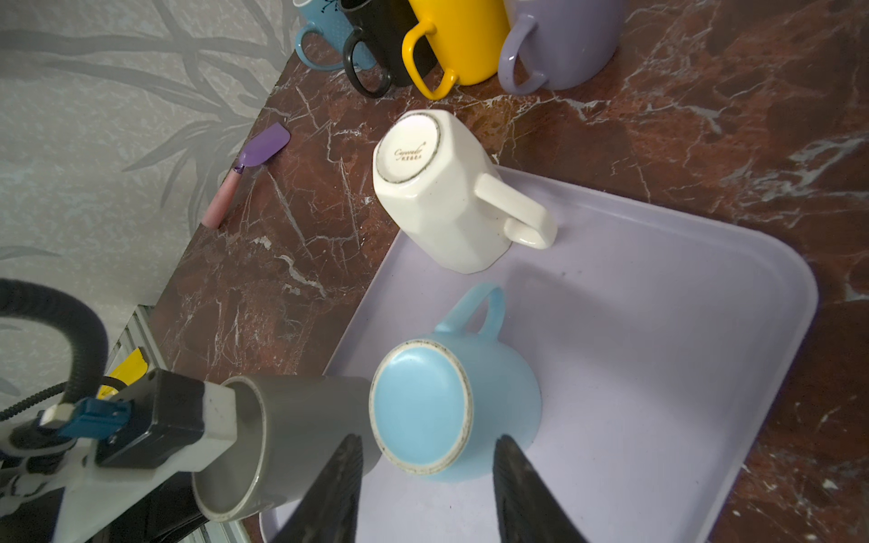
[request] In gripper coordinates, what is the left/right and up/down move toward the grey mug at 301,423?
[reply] 7.7 cm to the left, then 8.3 cm down.
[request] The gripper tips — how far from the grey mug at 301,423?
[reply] About 13.5 cm.
